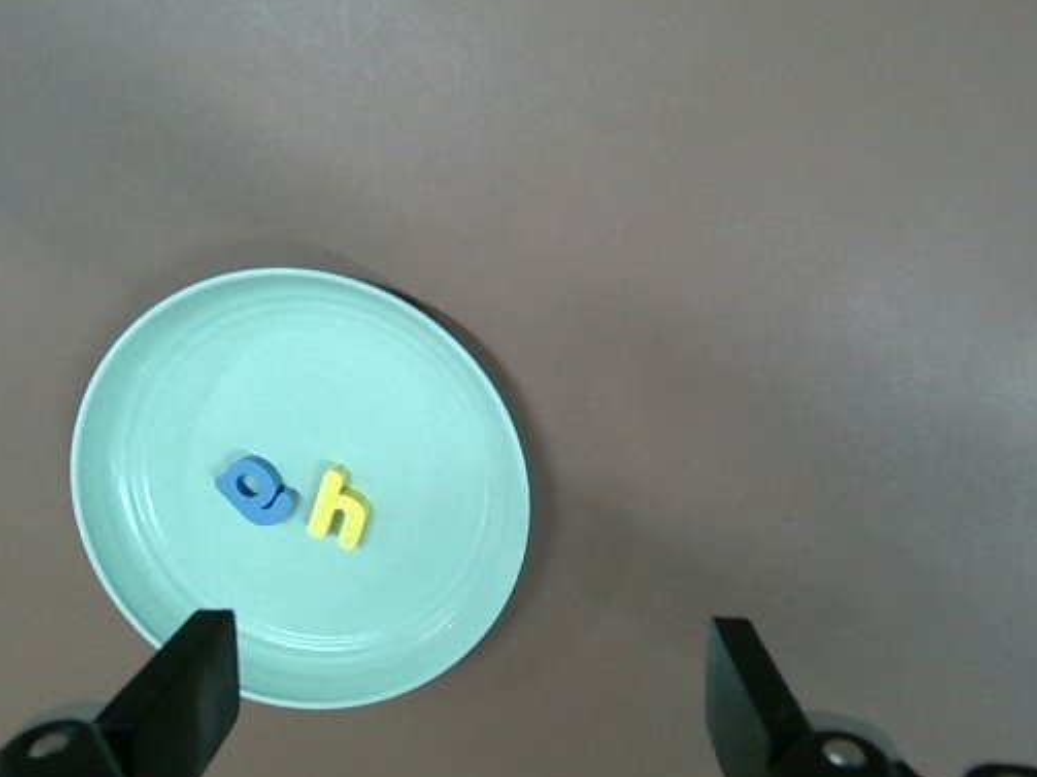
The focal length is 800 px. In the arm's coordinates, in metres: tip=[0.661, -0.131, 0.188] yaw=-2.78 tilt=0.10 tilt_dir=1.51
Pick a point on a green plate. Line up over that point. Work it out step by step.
Green plate: pixel (458, 409)
Spot straight below the gripper: (515, 431)
Offset right in the image ≈ -0.026 m
Offset up in the image ≈ 0.005 m
Image right, in the arm's axes = (cos(yaw), sin(yaw)) = (cos(-2.78), sin(-2.78)) = (-0.935, -0.354)
Image up, in the arm's axes = (-sin(yaw), cos(yaw)) = (0.354, -0.935)
Move = offset right * image right + offset up * image up = -0.026 * (-0.935, -0.354) + 0.005 * (0.354, -0.935) = (0.026, 0.005) m
Goal = tip + move = (0.661, -0.131) + (0.026, 0.005) = (0.687, -0.126) m
Length of the move = sqrt(0.026^2 + 0.005^2) = 0.026 m
Lined up to begin with (within 0.02 m)? 0.026 >= 0.02, so no
